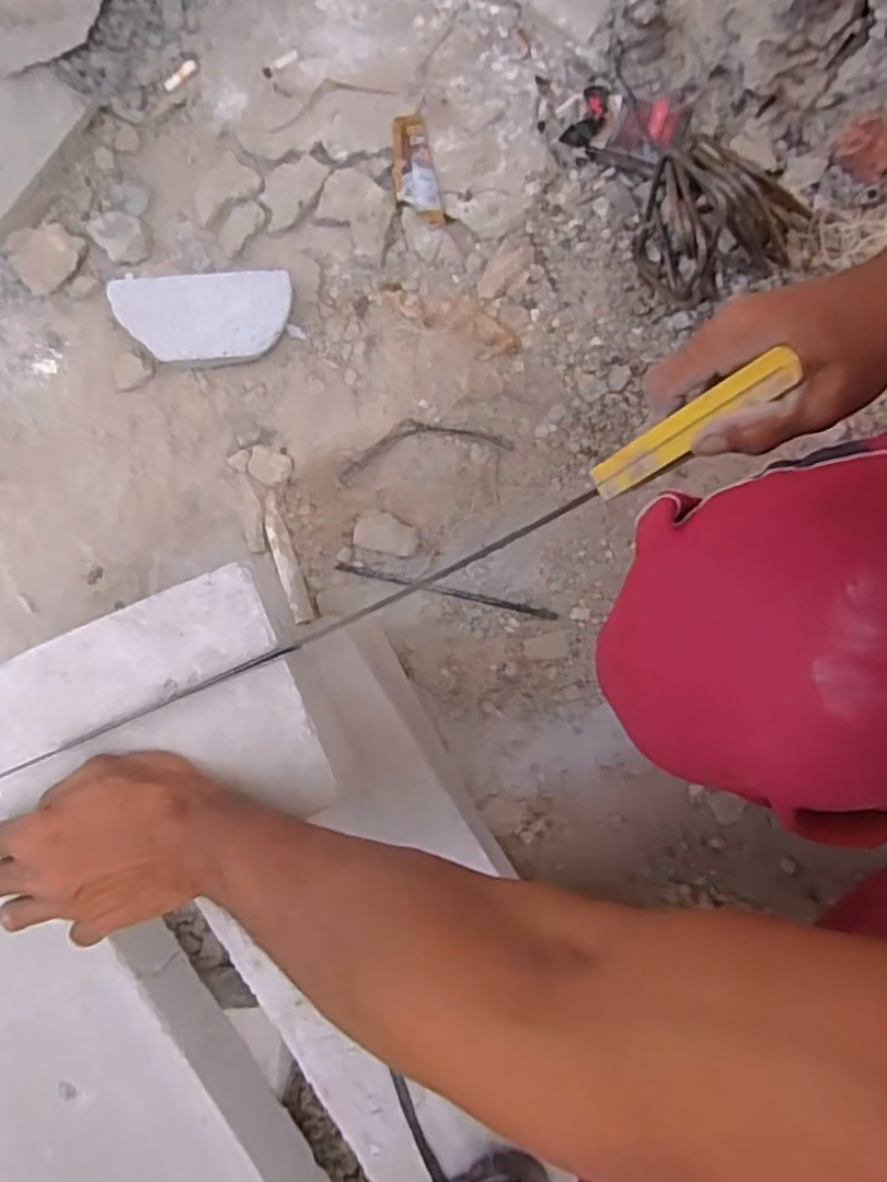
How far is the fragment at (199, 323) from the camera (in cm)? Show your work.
Endpoints: (112, 312), (292, 302)
Physical size ≈ 16.3 cm
Size in pixels = √((292 - 112)² + (312 - 302)²) = 180 px
Focal length ≈ 750 px
Distance from the camera = focal length × physical size / size in pixels = 750 × 16.3 / 180 = 67.9 cm
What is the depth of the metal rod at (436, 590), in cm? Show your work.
Endpoints: (335, 564), (558, 617)
Physical size ≈ 20.9 cm
Size in pixels = √((558 - 335)² + (617 - 564)²) = 229 px
Distance from the camera = focal length × physical size / size in pixels = 750 × 20.9 / 229 = 68.4 cm
